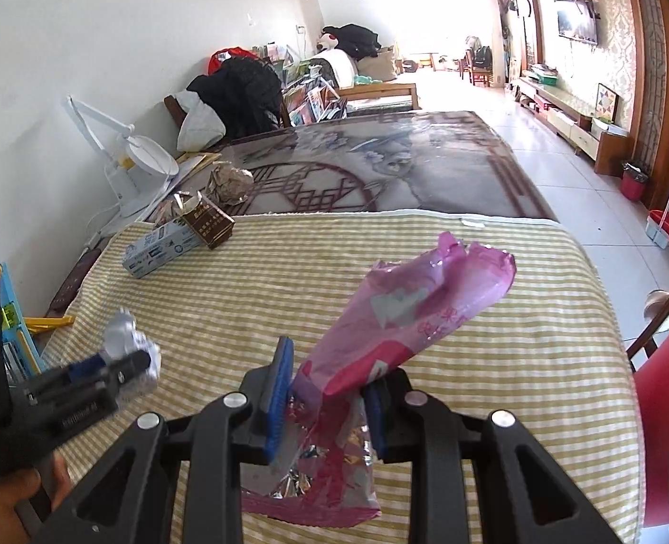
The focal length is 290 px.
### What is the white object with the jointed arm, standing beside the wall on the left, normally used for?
Lighting a work area

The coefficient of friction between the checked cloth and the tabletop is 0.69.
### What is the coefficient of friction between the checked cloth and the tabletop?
The coefficient of friction between the checked cloth and the tabletop is 0.69.

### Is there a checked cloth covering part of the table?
Yes, a checked cloth covers part of the table.

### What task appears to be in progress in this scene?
Picking up discarded wrappers

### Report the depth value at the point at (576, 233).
119.4cm.

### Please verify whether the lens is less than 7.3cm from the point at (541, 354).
No.

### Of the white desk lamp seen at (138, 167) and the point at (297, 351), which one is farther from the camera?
The white desk lamp seen at (138, 167).

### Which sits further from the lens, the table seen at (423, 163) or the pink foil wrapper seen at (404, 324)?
The table.

